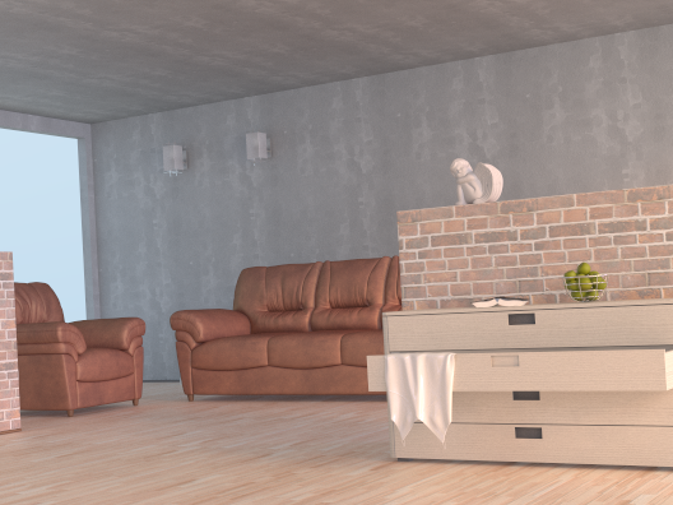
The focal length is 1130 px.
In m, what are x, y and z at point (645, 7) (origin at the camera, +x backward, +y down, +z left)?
(-7.65, -1.60, -2.00)

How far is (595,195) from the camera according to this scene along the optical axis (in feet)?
15.5

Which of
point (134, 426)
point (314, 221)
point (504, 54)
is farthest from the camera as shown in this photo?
point (314, 221)

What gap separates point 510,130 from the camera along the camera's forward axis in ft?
28.7

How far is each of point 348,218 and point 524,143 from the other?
61.7 inches

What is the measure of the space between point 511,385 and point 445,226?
3.44ft

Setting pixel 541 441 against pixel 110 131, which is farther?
pixel 110 131

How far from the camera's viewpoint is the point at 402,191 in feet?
30.0

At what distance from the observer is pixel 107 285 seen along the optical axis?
10549 mm

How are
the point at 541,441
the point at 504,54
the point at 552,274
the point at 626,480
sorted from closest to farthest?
the point at 626,480
the point at 541,441
the point at 552,274
the point at 504,54

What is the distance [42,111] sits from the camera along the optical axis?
9821 millimetres

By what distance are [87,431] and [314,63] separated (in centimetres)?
360

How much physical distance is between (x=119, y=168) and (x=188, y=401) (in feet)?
10.5

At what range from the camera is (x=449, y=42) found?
8.27 m

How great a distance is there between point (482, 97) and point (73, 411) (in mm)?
3937

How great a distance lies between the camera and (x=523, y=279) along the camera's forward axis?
4877 millimetres

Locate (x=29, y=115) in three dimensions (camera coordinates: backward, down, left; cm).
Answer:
(-992, -123, 274)

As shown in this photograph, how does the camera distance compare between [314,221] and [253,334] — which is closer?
[253,334]

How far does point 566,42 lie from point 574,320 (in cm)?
468

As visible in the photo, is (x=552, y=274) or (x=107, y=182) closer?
(x=552, y=274)

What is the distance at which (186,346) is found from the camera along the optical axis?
800cm

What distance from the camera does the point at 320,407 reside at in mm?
7132

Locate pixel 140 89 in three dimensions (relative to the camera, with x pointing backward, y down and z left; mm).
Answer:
(-9165, -1331, 1599)
